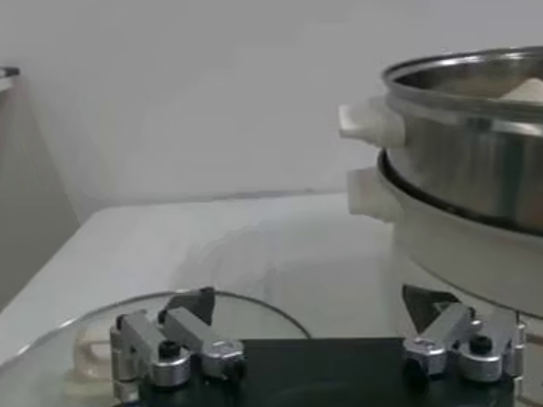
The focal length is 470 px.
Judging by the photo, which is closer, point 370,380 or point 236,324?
point 370,380

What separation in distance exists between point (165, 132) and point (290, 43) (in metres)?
0.226

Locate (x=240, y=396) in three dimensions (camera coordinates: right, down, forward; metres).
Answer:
(-0.009, 0.059, 0.147)

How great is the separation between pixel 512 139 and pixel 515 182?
0.078ft

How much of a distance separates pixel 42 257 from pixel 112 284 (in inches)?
13.14

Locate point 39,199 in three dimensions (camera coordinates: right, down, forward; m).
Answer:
(-0.367, -0.007, 0.752)

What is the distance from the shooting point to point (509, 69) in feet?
1.445

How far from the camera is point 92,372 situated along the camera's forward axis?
1.166 ft

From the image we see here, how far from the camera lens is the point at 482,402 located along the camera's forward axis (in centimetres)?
14.0

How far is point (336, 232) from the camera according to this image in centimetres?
60.1

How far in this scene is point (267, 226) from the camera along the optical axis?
2.069 ft

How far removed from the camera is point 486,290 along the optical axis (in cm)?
29.2

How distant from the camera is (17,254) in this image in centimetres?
79.4

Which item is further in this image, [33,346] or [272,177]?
[272,177]

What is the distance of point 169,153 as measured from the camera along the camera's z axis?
2.342ft

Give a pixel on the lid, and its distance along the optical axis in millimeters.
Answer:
(53, 362), 418 millimeters

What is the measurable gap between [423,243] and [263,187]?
0.424 metres

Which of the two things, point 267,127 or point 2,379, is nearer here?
point 2,379
